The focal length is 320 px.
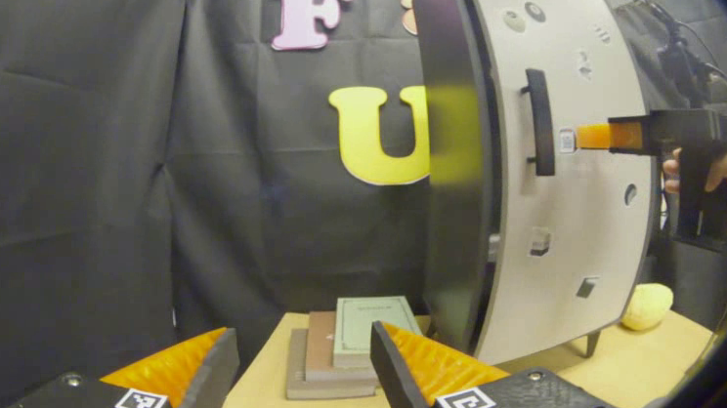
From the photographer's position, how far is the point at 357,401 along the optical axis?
50.4 centimetres

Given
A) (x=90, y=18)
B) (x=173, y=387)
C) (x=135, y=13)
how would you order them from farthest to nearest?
1. (x=135, y=13)
2. (x=90, y=18)
3. (x=173, y=387)

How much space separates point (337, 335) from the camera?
1.907ft

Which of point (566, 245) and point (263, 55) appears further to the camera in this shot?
point (263, 55)

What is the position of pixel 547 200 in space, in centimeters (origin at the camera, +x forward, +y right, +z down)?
(40.8, 27.6, 0.2)

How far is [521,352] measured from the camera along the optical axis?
44.7 cm

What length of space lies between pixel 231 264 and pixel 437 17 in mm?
908

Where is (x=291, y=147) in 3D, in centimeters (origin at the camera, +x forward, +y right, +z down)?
(86.0, -20.3, -18.2)

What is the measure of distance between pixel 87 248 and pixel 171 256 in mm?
333

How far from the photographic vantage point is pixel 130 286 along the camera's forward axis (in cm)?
61.0

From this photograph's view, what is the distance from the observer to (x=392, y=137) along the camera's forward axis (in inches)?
34.82

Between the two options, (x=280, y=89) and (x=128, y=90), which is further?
(x=280, y=89)

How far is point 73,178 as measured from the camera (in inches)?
17.98

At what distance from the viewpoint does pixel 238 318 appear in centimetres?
89.2

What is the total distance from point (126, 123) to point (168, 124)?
18.1cm

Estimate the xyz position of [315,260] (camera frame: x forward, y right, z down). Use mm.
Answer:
(888, -136, 187)

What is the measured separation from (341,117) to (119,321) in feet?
2.90

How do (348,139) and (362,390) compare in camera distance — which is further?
(348,139)

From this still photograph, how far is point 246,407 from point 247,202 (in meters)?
0.62

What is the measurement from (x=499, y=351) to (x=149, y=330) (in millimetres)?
840

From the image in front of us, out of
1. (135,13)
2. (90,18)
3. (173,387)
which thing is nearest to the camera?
(173,387)

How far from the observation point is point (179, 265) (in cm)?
82.4

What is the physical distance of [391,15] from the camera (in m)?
0.90
